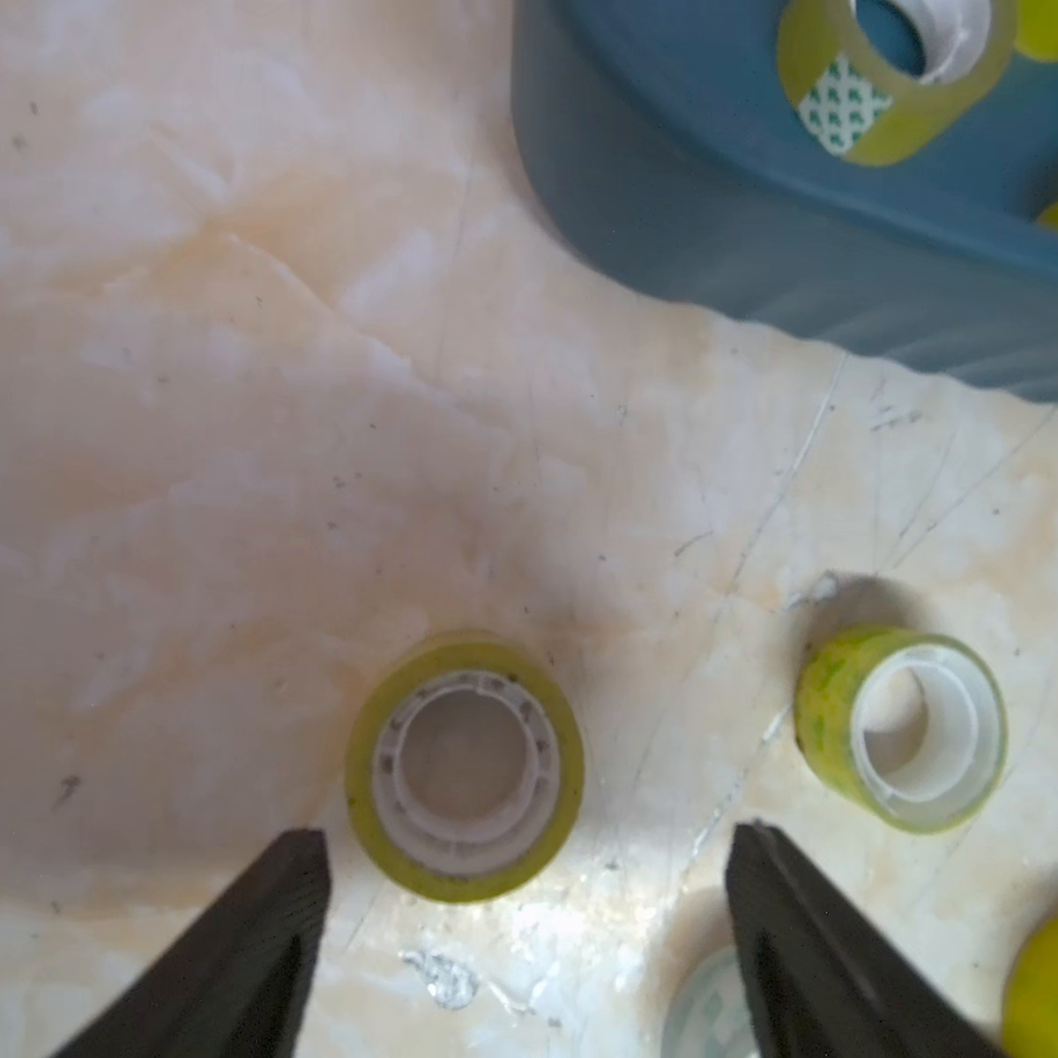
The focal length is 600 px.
Planning a pinch grasp: is the yellowish tape roll at (x=465, y=758) narrower than the 2 centimetres finger gap?
no

From where this photo was taken, how far away is the yellowish tape roll at (x=465, y=758)?
about 12.8 centimetres

